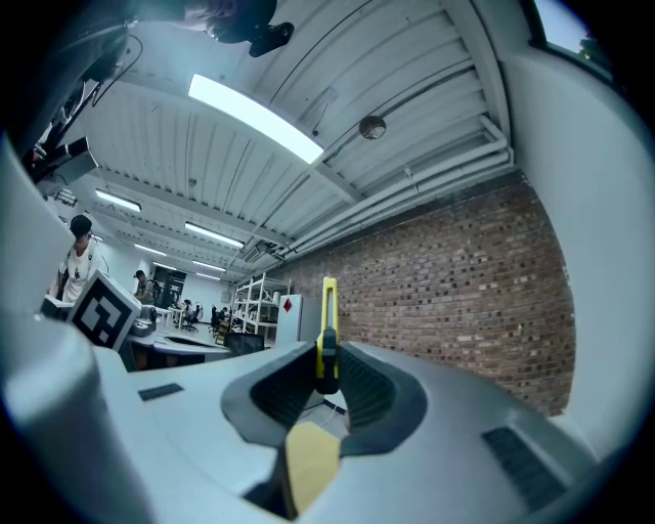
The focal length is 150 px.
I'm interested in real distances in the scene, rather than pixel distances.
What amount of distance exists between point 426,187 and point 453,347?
147.9 centimetres

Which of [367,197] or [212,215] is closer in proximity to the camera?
[367,197]

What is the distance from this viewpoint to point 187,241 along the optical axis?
3.149 m

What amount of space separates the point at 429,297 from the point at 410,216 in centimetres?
93.5

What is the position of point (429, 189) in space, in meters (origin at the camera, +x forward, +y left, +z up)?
(1.308, -1.005, 0.758)

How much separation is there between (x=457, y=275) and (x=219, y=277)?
19.084 feet

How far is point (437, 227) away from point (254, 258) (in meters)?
3.751

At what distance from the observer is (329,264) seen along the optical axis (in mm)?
2470

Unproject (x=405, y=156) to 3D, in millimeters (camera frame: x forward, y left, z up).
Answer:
(1349, -814, 1163)

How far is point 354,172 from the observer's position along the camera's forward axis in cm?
164.6

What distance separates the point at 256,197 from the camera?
205.5 cm

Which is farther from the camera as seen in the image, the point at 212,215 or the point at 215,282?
the point at 215,282

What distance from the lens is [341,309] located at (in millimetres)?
2036

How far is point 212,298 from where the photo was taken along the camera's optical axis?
4.608 meters

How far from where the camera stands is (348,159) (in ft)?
4.864

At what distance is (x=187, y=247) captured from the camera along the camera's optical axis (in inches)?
141.91

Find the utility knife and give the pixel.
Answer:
(328,324)

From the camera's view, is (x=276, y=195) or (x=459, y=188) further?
(x=276, y=195)
